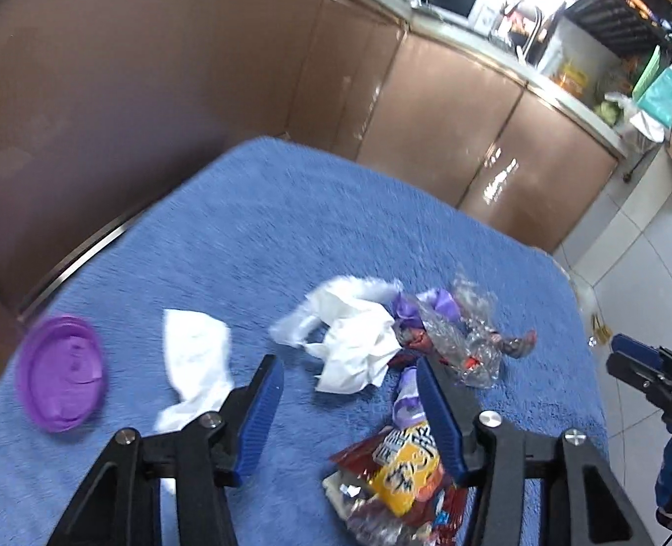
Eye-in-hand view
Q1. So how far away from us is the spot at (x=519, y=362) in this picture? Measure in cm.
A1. 27.3

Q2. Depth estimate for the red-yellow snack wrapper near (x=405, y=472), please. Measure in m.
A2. 0.133

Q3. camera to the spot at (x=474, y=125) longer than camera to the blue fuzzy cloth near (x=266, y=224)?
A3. yes

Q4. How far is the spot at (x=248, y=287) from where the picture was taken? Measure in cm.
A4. 25.2

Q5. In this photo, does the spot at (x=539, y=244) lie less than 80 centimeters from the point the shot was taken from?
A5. no

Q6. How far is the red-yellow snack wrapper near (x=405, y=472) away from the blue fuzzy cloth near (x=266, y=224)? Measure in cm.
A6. 25.8

